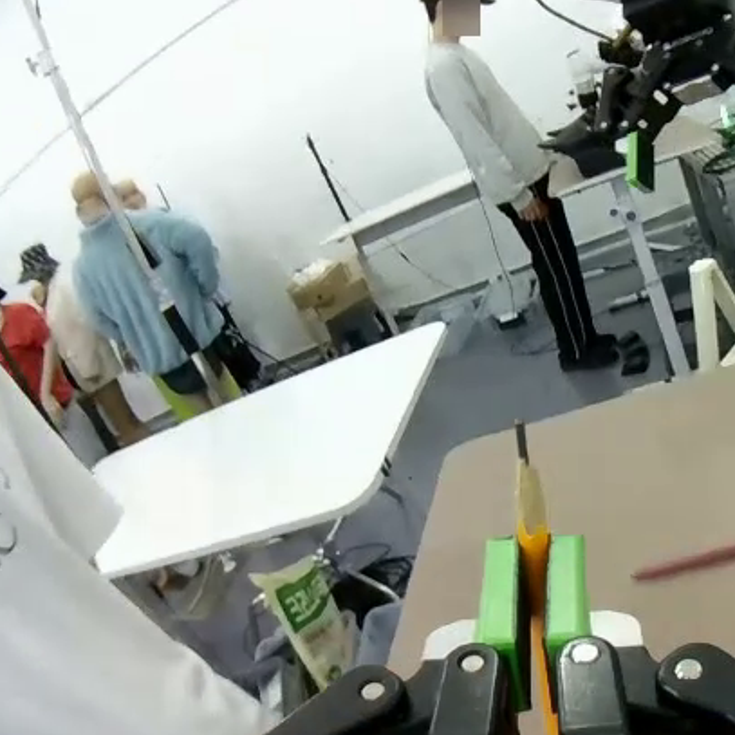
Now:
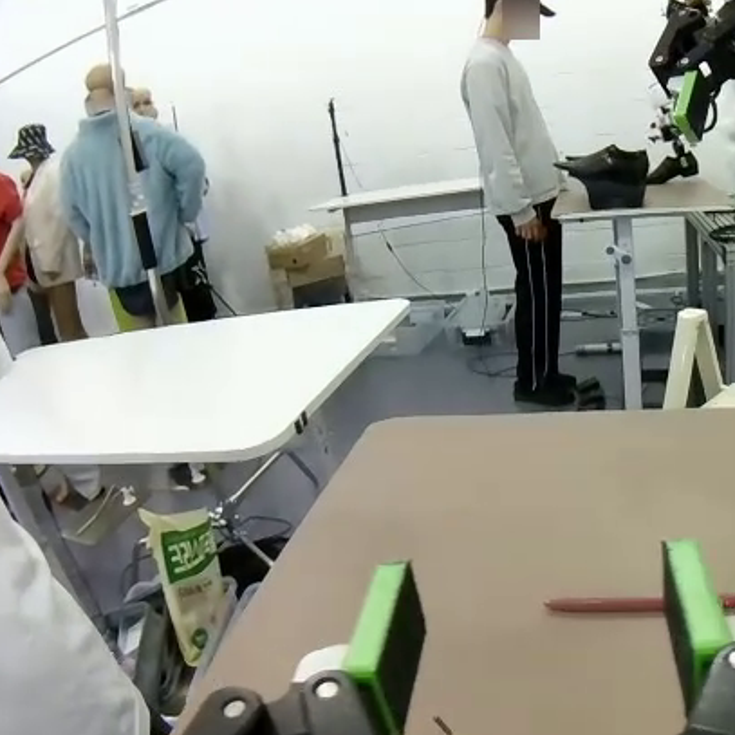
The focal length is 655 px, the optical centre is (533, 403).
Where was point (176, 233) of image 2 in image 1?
[203, 309]
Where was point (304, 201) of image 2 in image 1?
[310, 235]
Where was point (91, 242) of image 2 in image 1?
[124, 340]
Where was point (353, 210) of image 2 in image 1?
[360, 234]
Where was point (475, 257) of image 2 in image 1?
[487, 243]
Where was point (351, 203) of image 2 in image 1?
[356, 228]
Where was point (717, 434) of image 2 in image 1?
out of view
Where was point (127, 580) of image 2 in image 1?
[250, 640]
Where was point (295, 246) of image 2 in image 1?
[316, 283]
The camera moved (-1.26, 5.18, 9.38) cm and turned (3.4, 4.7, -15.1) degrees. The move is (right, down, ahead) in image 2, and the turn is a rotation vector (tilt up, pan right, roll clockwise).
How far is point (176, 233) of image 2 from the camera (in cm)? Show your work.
Same point in image 1: (203, 309)
Lens distortion: too large to triangulate
Depth by eye ≈ 217.9 cm
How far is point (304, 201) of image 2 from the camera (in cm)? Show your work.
Same point in image 1: (310, 235)
Lens distortion: too large to triangulate
Depth by eye ≈ 407.2 cm
